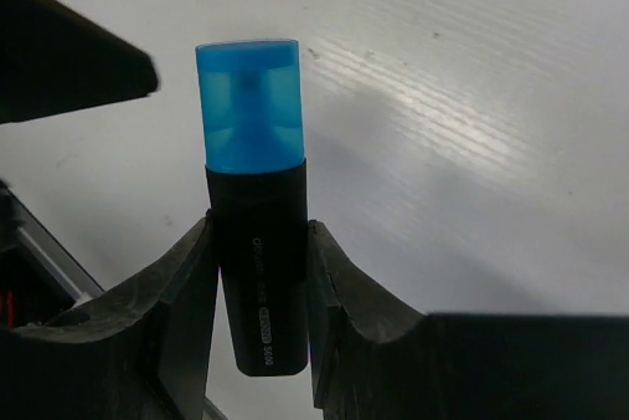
How wide must the gripper open to fit around the blue-capped highlighter?
Answer:
2.6 cm.
Work out how far the blue-capped highlighter is from the camera's viewpoint.
Answer:
11.9 cm.
